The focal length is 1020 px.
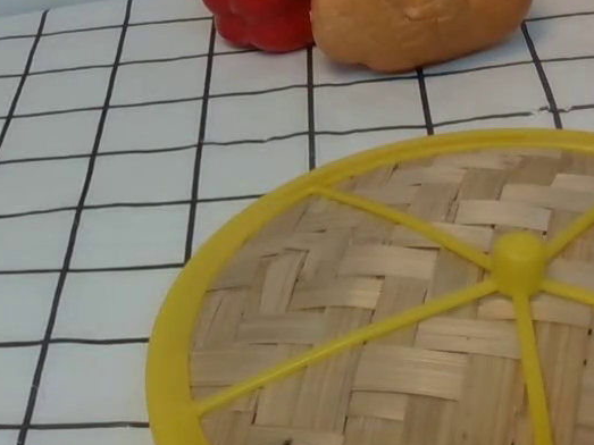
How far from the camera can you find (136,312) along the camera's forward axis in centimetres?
36.0

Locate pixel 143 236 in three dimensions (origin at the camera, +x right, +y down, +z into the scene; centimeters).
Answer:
(-5.9, 0.5, 39.3)

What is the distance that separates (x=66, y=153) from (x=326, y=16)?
126mm

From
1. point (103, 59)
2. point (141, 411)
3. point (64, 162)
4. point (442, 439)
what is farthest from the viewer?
point (103, 59)

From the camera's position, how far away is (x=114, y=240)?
1.291ft

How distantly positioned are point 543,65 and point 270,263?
7.11 inches

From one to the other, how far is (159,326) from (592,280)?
0.129 metres

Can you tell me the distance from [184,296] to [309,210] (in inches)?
2.23

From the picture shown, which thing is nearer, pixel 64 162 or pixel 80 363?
pixel 80 363

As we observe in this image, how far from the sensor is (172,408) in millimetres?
299

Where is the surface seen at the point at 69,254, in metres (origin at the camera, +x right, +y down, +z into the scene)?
(-0.087, 0.012, 0.388)

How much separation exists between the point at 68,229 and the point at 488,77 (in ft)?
0.620

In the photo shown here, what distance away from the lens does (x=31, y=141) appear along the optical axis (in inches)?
17.95

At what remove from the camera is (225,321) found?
323 millimetres

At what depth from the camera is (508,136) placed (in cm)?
39.6

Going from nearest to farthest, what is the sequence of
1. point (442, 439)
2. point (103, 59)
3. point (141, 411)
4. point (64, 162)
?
point (442, 439) → point (141, 411) → point (64, 162) → point (103, 59)

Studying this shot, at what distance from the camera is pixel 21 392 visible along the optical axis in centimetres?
33.3

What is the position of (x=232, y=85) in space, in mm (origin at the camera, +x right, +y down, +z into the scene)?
(-30, -63, 474)

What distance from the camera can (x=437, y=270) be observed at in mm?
315

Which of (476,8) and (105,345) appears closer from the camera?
(105,345)

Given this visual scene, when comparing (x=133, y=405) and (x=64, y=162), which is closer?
(x=133, y=405)

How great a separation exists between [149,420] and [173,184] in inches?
5.56

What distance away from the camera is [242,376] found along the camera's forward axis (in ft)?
0.990
